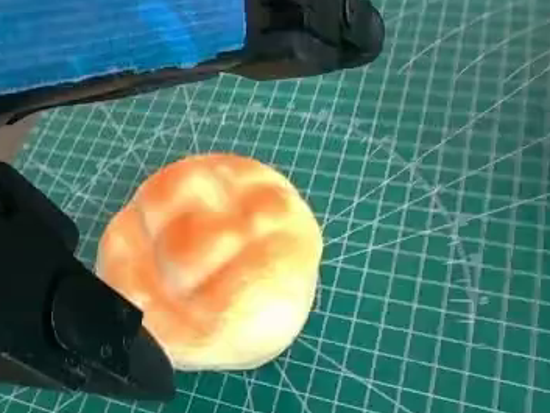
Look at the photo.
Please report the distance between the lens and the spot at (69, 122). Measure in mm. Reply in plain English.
Looks like 295 mm.
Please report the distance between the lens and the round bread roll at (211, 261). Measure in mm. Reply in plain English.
Looks like 191 mm.
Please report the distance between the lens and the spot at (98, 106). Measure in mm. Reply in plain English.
Looks like 297 mm.
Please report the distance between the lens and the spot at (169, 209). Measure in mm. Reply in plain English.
Looks like 201 mm.
